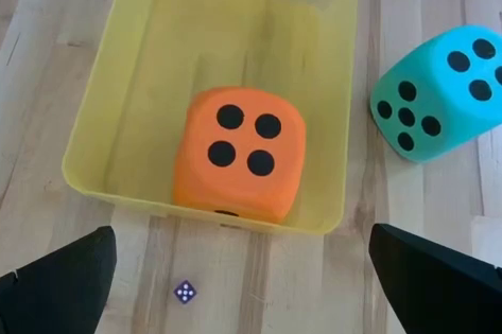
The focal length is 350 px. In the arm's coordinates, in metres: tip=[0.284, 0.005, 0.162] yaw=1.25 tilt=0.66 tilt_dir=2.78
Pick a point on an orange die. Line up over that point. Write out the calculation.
Orange die: pixel (238, 154)
Spot straight below the gripper: (222, 276)
Error right in the picture ≈ 0.005 m
Error up in the picture ≈ 0.070 m
Picture right, in the arm's axes = (cos(yaw), sin(yaw)) = (cos(1.25), sin(1.25)) = (0.315, 0.949)
Picture up, in the arm's axes = (-sin(yaw), cos(yaw)) = (-0.949, 0.315)
Move = error right * picture right + error up * picture up = 0.005 * (0.315, 0.949) + 0.070 * (-0.949, 0.315) = (-0.065, 0.027) m
Target = tip + move = (0.284, 0.005) + (-0.065, 0.027) = (0.219, 0.032) m
Length of the move = sqrt((-0.065)^2 + 0.027^2) = 0.070 m
Already lined up (within 0.02 m)? 0.070 >= 0.02, so no
